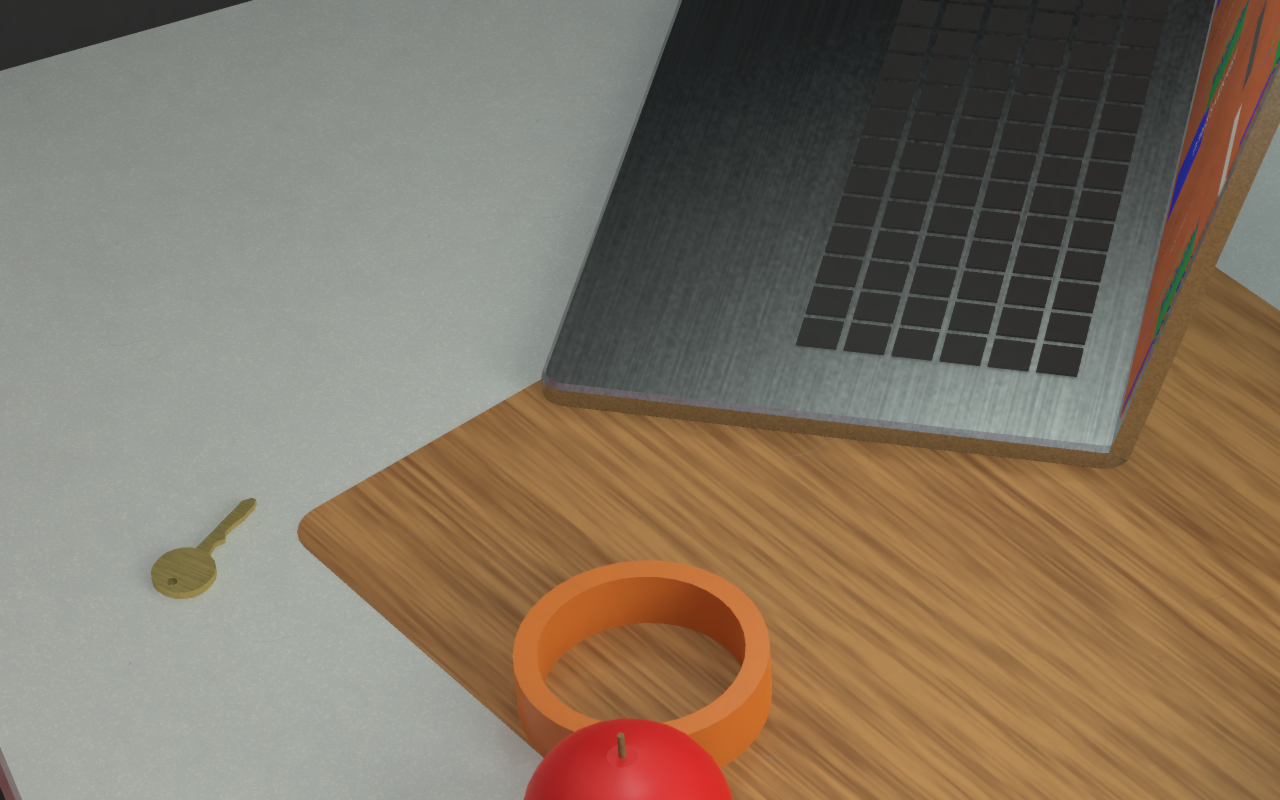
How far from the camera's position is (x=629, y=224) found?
191.6cm

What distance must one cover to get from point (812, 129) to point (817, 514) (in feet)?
0.72

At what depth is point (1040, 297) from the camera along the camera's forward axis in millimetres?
1867

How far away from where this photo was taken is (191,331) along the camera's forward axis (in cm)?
190.0

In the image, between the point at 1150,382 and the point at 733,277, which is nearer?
the point at 1150,382

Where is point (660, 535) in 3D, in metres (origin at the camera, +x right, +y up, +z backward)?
(0.008, -0.051, -1.797)

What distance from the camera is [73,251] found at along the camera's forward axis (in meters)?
1.94

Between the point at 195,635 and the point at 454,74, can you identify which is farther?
the point at 454,74

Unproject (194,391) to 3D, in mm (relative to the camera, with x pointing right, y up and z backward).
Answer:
(-176, 3, -1873)

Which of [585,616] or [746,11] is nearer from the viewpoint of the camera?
[585,616]

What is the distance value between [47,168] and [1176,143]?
1.540 feet

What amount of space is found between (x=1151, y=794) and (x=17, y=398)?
490 mm

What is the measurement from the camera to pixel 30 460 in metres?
1.85

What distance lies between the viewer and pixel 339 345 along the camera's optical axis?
1889 mm

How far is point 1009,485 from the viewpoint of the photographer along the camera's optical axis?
71.13 inches

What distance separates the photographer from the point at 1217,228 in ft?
5.63

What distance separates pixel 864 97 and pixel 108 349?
0.33m

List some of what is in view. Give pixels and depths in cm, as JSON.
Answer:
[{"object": "laptop", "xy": [922, 218], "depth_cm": 190.7}]
